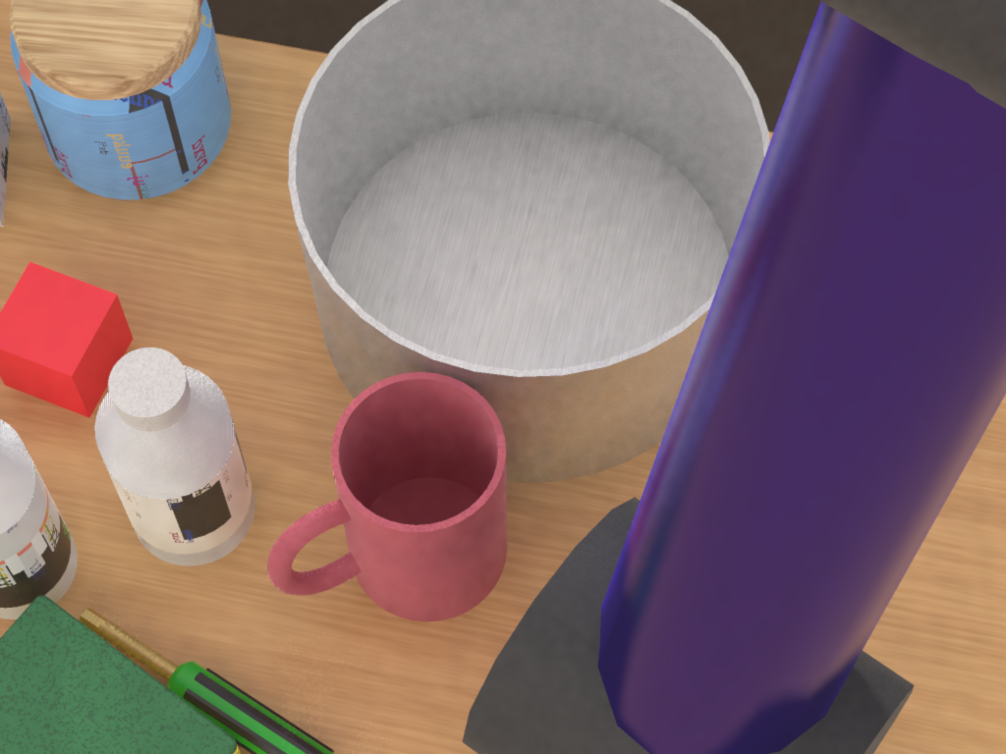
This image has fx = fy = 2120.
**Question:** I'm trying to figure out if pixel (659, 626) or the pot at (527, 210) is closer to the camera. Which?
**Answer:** pixel (659, 626)

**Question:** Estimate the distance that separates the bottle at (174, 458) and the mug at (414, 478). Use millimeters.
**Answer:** 135

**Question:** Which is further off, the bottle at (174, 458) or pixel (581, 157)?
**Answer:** pixel (581, 157)

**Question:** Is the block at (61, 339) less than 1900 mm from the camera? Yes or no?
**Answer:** Yes.

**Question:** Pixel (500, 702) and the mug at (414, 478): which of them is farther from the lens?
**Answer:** mug at (414, 478)

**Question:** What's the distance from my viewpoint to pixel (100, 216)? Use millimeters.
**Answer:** 999

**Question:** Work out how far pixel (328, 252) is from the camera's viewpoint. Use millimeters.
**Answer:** 982

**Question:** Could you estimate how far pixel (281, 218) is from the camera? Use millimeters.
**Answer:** 998

